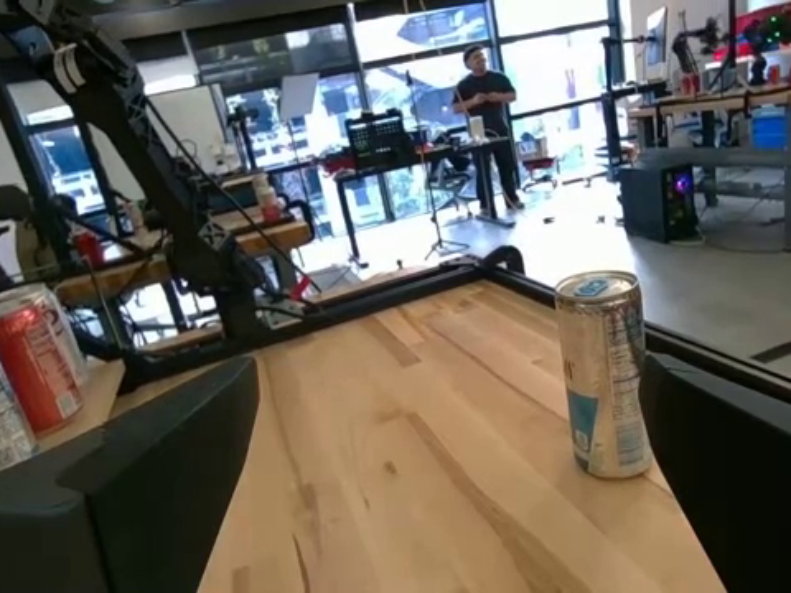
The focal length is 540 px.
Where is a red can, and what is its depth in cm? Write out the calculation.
Pixel: (27, 345)
Endpoints: (7, 301), (63, 423)
Size in the image = √((63 - 7)² + (423 - 301)²) = 134 px
Real size ≈ 12.5 cm
Depth = focal length × real size / size in the image = 540 × 12.5 / 134 = 50.4 cm
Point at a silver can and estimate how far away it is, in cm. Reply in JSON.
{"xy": [599, 295], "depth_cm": 32.5}
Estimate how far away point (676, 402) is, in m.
0.093
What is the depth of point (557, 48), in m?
4.378
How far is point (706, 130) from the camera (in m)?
3.422
